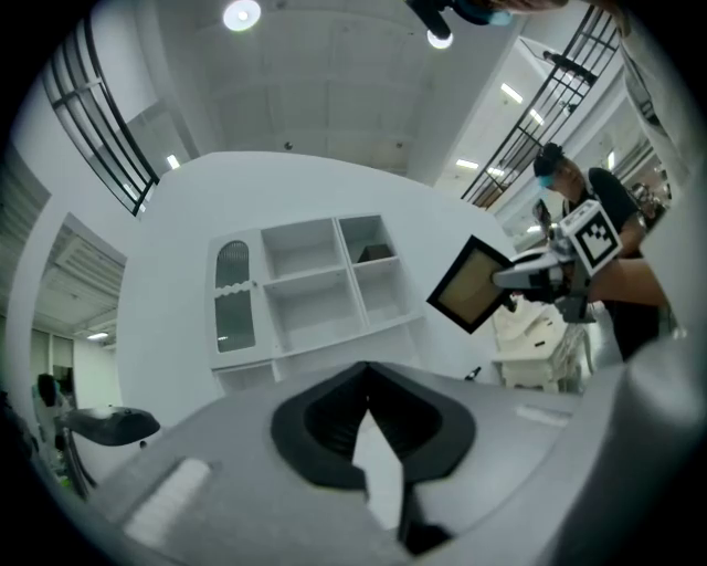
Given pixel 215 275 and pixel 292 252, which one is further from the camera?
pixel 292 252

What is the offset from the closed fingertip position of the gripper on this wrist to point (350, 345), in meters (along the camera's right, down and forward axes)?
(-0.053, 0.310, 0.800)

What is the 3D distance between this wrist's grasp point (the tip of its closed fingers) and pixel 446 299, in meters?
0.253

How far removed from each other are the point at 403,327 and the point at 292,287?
2.292 ft

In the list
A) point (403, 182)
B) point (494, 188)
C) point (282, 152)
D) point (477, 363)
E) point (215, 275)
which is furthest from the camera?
point (282, 152)

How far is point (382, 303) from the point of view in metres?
1.031

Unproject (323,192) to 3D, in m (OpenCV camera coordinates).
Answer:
(-0.301, -0.749, 1.298)

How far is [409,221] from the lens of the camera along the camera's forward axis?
134.1 cm

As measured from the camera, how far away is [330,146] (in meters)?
3.617

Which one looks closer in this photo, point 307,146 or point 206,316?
point 206,316

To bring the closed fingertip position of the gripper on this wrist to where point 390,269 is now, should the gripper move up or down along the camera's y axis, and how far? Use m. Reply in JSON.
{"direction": "up", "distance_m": 0.127}

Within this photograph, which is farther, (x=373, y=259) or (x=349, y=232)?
(x=349, y=232)

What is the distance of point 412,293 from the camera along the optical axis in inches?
32.91

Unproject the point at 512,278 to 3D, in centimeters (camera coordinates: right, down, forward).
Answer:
(22.2, -0.5, 19.2)

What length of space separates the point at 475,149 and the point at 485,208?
233.9cm

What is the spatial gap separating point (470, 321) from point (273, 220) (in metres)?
1.290

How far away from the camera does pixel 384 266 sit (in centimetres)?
94.0

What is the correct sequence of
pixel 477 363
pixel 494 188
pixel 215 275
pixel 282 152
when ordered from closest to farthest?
pixel 215 275 < pixel 477 363 < pixel 494 188 < pixel 282 152

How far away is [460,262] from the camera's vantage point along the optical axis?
0.258 m

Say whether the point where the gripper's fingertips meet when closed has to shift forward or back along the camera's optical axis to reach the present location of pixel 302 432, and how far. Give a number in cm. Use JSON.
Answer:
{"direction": "back", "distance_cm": 6.5}

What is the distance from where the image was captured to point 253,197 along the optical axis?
3.833ft

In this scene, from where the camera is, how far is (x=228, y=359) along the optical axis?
0.559m

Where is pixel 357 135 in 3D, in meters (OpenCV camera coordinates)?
(-0.037, -3.758, 3.490)

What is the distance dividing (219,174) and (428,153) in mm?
5065

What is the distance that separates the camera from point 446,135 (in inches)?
123.11

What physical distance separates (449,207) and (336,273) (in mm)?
1492

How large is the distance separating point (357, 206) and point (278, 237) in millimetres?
695
